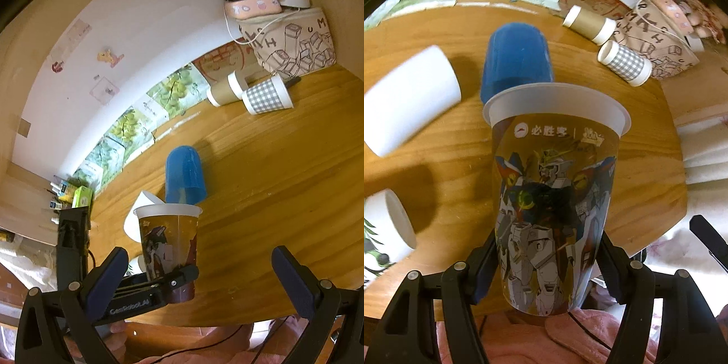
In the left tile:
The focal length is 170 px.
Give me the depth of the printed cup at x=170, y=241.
About 17.6 centimeters.
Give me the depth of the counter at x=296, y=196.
About 20.3 centimeters.
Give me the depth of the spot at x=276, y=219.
About 20.9 centimeters.
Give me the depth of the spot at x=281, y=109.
About 27.3 centimeters.
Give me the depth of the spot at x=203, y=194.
About 28.3 centimeters.
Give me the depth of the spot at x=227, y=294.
About 20.4 centimeters.
